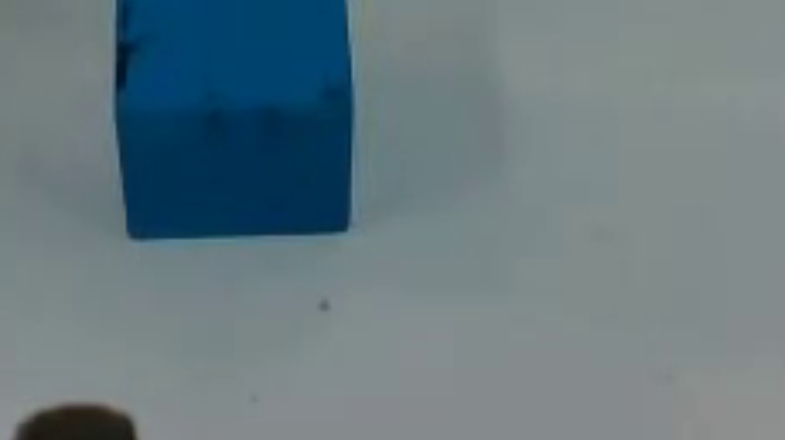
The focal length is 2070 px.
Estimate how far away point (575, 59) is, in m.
0.489
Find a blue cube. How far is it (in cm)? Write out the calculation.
Location: (230, 15)
Endpoints: (117, 80), (349, 80)
Apparent size = 349 − 117 = 232 px
Real size ≈ 4.7 cm
Distance = focal length × real size ÷ apparent size = 2070 × 4.7 ÷ 232 = 41.9 cm
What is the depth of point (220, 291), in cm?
45.0
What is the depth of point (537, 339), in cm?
44.1
